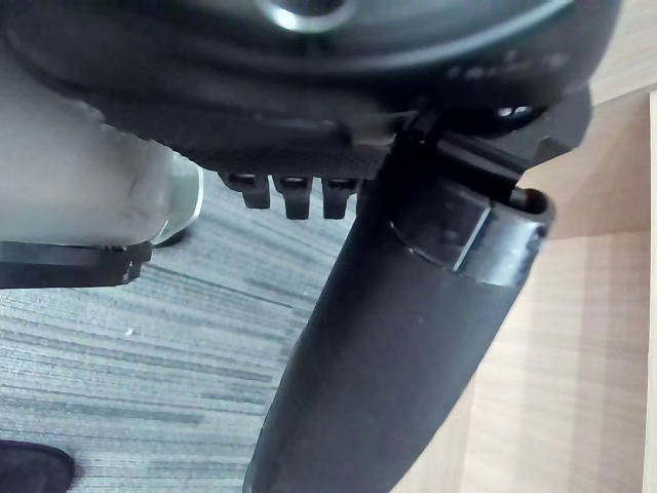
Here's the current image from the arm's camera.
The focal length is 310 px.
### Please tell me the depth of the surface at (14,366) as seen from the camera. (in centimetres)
36 cm.

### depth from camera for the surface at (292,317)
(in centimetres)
56 cm.

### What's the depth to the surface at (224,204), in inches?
20 in.

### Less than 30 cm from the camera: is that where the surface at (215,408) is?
No.

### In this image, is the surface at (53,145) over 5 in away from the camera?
No.

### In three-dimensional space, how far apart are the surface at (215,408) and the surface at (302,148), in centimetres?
52 cm.

